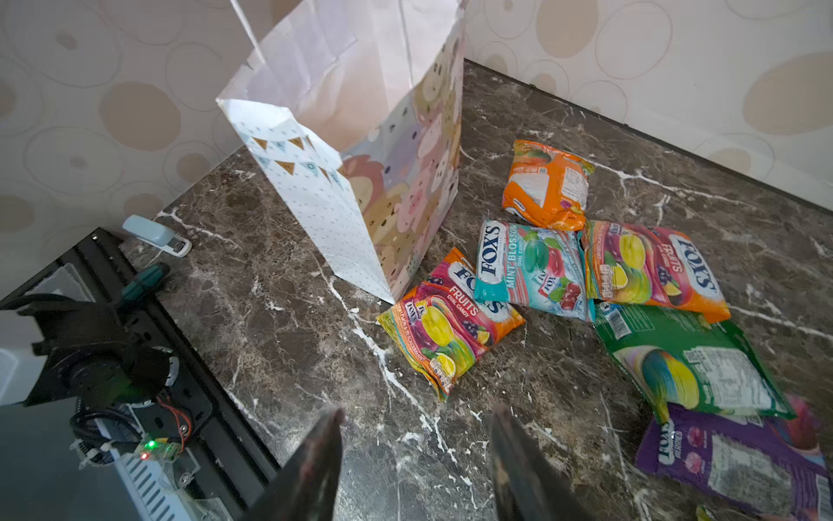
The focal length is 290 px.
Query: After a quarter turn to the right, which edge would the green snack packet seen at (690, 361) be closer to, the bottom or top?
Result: bottom
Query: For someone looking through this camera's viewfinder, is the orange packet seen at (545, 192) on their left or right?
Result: right
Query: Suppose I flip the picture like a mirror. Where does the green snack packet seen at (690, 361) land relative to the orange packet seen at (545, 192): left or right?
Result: left
